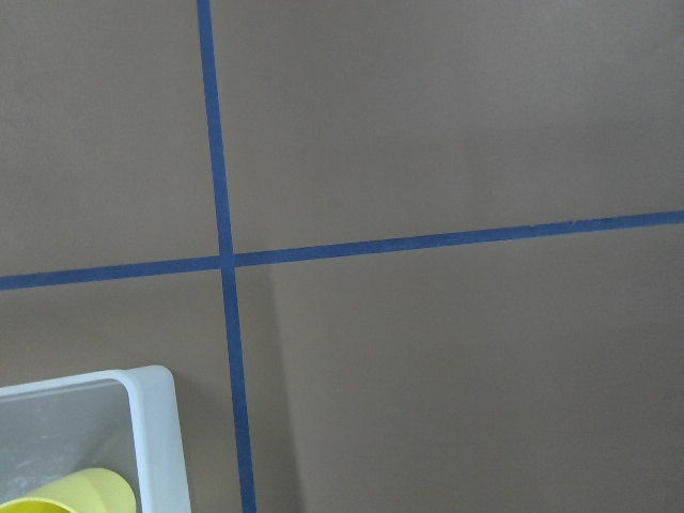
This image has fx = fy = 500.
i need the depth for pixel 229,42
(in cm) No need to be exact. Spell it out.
Thirty-seven centimetres.

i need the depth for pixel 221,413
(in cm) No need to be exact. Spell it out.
Thirty-five centimetres.

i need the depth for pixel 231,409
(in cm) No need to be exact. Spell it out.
Thirty-five centimetres.

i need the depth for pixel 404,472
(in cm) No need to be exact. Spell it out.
Thirty-six centimetres.

